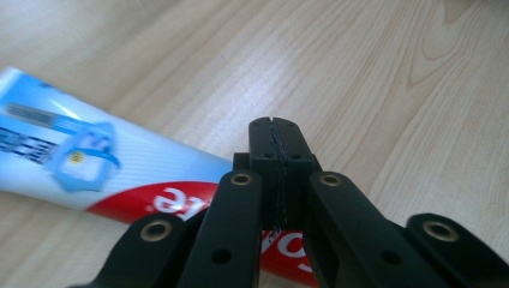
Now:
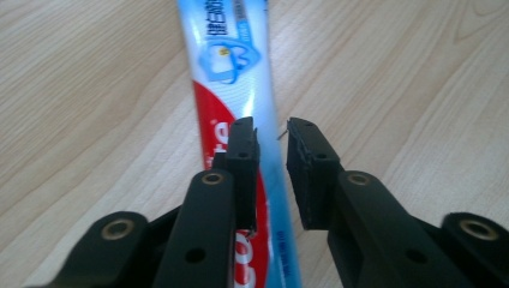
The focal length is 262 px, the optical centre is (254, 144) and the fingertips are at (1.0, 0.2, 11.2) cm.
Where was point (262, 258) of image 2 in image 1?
out of view
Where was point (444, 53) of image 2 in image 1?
[398, 100]
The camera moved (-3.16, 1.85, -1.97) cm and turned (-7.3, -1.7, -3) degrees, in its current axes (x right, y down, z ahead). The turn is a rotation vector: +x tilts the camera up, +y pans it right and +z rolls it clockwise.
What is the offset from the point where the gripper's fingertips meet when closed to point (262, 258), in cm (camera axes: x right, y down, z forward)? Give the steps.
In image 1: out of view, so can't triangulate
Estimated depth: about 11.9 cm
Right of the camera = (x - centre x) * depth / focal length = (262 - 254) * 11.9 / 262 = 0.4 cm
Down from the camera = (y - centre y) * depth / focal length = (258 - 144) * 11.9 / 262 = 5.2 cm
From the fingertips = (right, down, depth) - fingertips = (0.4, 5.2, 11.9) - (1.0, 0.2, 11.2) = (-0.6, 5.0, 0.7) cm
Is that point where the fingertips would close? no
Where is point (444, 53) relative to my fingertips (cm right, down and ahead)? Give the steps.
In image 1: (398, 100)
Lens distortion: small
Without the rotation = (398, 100) rotated by (7.3, 1.7, 3) degrees = (416, 72)
Shift in x = 416 - 444 = -28 px
Pixels from centre = 416 - 254 = 162 px
Depth = (focal length * move right - pixels from centre * move ahead) / shift = (262 * (-3.16) - 162 * (-1.97)) / (-28) = (-827.92 - (-319.14)) / (-28) = -508.78 / (-28) = 18.2 cm
Right of the camera: about 13.4 cm
Down from the camera: about -6.4 cm
From the fingertips = (right, down, depth) - fingertips = (13.4, -6.4, 18.2) - (1.0, 0.2, 11.2) = (12.4, -6.6, 7.0) cm
Is that point where the fingertips would close? no
